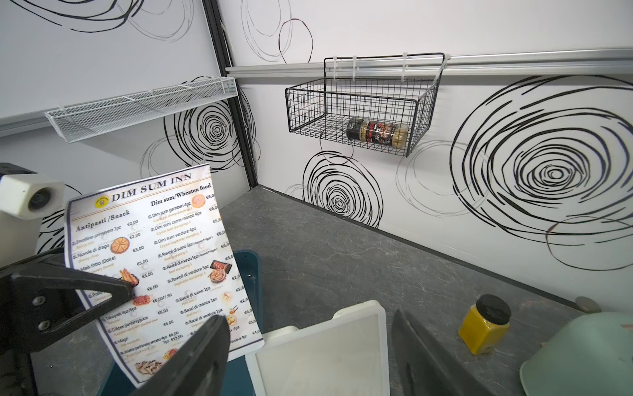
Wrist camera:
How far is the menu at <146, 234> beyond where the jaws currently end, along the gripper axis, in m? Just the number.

0.113

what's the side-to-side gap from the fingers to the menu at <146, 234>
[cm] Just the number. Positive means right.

-16.0

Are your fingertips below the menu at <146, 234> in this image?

yes

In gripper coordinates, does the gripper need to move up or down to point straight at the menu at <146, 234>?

down

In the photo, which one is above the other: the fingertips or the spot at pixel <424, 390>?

the fingertips

